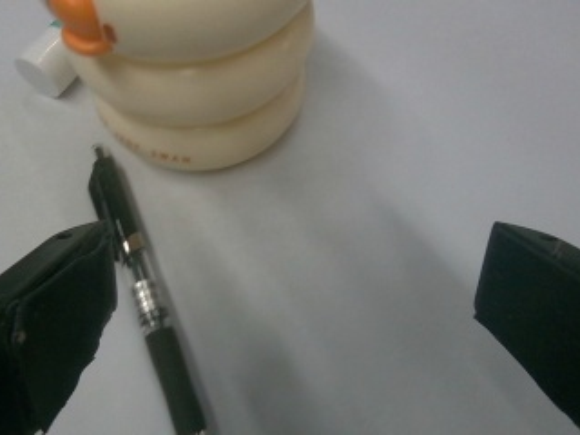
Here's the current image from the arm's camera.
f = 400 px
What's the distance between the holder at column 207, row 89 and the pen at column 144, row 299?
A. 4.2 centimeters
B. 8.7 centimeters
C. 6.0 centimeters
B

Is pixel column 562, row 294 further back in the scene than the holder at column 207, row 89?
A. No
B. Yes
A

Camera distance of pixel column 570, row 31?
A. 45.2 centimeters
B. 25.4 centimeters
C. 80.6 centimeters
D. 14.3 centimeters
B

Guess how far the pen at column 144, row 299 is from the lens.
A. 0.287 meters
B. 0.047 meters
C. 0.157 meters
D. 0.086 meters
C

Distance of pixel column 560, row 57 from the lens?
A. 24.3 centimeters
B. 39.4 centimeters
A

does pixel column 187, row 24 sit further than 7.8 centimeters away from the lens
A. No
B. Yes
B

